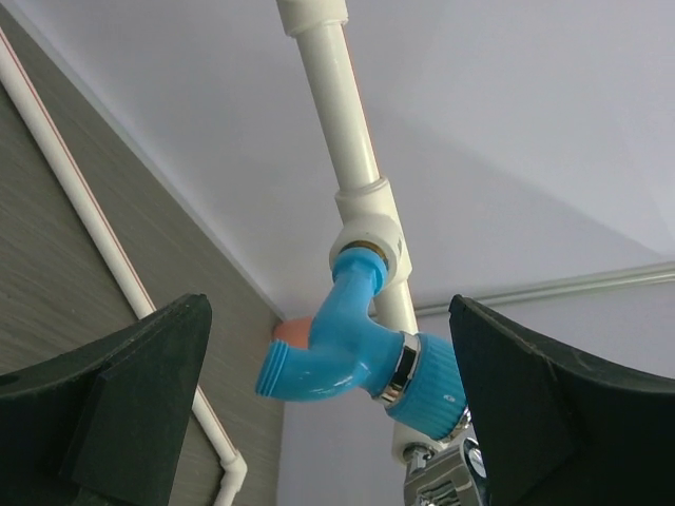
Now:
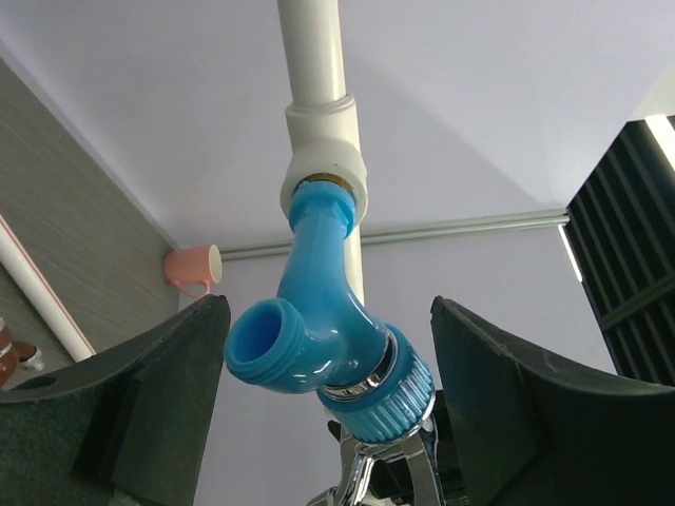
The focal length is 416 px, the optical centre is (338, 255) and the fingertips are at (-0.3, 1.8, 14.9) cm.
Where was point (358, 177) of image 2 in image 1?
[386, 241]
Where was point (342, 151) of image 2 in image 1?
[375, 222]
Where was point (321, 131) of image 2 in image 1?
[360, 208]
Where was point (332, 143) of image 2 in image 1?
[369, 217]
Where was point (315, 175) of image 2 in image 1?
[352, 243]
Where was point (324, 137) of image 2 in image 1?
[363, 213]
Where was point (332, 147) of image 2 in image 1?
[368, 219]
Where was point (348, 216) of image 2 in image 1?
[375, 272]
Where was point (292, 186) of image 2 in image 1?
[336, 253]
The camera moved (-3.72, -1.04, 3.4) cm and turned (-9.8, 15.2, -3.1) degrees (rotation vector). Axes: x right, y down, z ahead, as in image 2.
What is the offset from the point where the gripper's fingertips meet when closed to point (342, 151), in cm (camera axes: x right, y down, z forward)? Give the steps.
In image 1: (375, 222)
Lens distortion: small
Without the rotation = (375, 222) rotated by (9.8, -15.2, 3.1) degrees = (267, 147)
Parallax in x = 267 - 342 = -75 px
Pixels from centre = 267 - 338 = -71 px
Depth = (focal length × move right - pixels from centre × move ahead) / parallax = (416 × (-3.72) - (-71) × 3.4) / (-75) = (-1547.52 - (-241.4)) / (-75) = -1306.12 / (-75) = 17.4 cm
Right of the camera = (x - centre x) × depth / focal length = (342 - 338) × 17.4 / 416 = 0.2 cm
Down from the camera = (y - centre y) × depth / focal length = (151 - 255) × 17.4 / 416 = -4.3 cm
Offset = (right, down, depth) - fingertips = (0.2, -4.3, 17.4) - (-0.3, 1.8, 14.9) = (0.5, -6.1, 2.5) cm
Is that point where the fingertips would close? no
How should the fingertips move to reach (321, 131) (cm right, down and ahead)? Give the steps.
In image 1: (360, 208)
Lens distortion: small
Without the rotation = (360, 208) rotated by (9.8, -15.2, 3.1) degrees = (252, 130)
Parallax in x = 252 - 321 = -69 px
Pixels from centre = 252 - 338 = -86 px
Depth = (focal length × move right - pixels from centre × move ahead) / parallax = (416 × (-3.72) - (-86) × 3.4) / (-69) = (-1547.52 - (-292.4)) / (-69) = -1255.12 / (-69) = 18.2 cm
Right of the camera = (x - centre x) × depth / focal length = (321 - 338) × 18.2 / 416 = -0.7 cm
Down from the camera = (y - centre y) × depth / focal length = (131 - 255) × 18.2 / 416 = -5.4 cm
Offset = (right, down, depth) - fingertips = (-0.7, -5.4, 18.2) - (-0.3, 1.8, 14.9) = (-0.4, -7.2, 3.3) cm
Is that point where the fingertips would close? no
